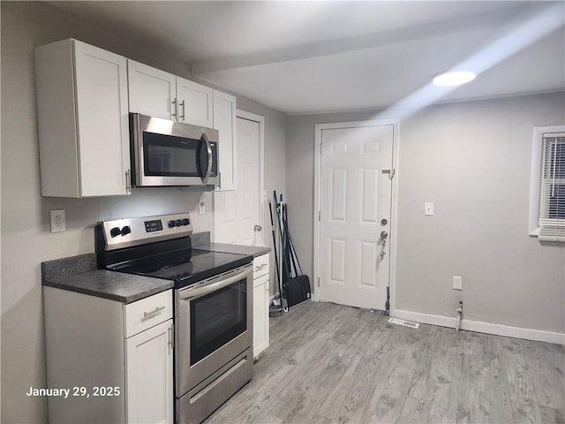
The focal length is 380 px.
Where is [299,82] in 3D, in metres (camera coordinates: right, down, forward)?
(0.14, -1.02, 3.00)

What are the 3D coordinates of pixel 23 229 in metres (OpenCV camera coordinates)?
(-1.27, 0.08, 1.86)

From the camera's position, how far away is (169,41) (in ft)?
7.90

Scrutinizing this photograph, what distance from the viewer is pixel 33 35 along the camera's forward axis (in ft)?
6.21

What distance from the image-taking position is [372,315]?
396 cm

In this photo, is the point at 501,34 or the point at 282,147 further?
the point at 282,147

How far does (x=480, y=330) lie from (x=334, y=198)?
1.92m

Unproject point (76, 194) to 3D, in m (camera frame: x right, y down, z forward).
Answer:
(-0.99, -0.08, 1.83)

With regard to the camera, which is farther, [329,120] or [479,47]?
[329,120]

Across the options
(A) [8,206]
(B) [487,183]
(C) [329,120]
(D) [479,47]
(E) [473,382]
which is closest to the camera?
(A) [8,206]

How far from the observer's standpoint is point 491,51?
2.24 m

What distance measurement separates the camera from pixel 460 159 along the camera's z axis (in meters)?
3.57

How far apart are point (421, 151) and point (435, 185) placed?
0.37 metres

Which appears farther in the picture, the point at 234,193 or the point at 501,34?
the point at 234,193

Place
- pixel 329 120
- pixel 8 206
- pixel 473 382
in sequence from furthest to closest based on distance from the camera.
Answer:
pixel 329 120
pixel 473 382
pixel 8 206

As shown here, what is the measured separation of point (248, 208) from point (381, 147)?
4.96 ft

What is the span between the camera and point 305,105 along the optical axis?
12.8ft

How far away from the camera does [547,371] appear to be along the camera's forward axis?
2.81 metres

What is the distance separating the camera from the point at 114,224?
7.31ft

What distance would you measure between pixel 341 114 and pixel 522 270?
2311 millimetres

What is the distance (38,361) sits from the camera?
197cm

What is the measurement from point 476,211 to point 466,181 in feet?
0.96

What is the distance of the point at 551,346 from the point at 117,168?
367 centimetres
